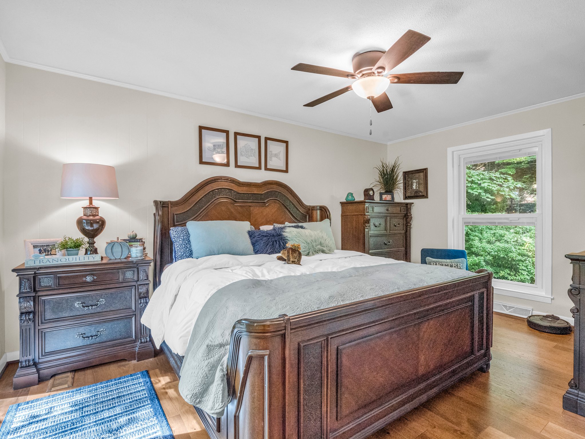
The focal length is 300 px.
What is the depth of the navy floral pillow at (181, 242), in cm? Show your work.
Opposite edges: (178, 226), (183, 259)
True size: about 30.0 cm
Apparent size = sqrt((183 - 178)^2 + (259 - 226)^2) = 33 px
Distance from the camera = focal length * true size / apparent size = 300 * 30.0 / 33 = 272.7 cm
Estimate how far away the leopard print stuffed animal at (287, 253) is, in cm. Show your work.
Opposite edges: (276, 257), (301, 257)
True size: about 20.8 cm
Apparent size = 301 - 276 = 25 px
Distance from the camera = focal length * true size / apparent size = 300 * 20.8 / 25 = 249.6 cm
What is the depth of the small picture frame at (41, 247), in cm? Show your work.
Opposite edges: (25, 254), (62, 252)
True size: about 29.1 cm
Apparent size = sqrt((62 - 25)^2 + (254 - 252)^2) = 37 px
Distance from the camera = focal length * true size / apparent size = 300 * 29.1 / 37 = 235.9 cm
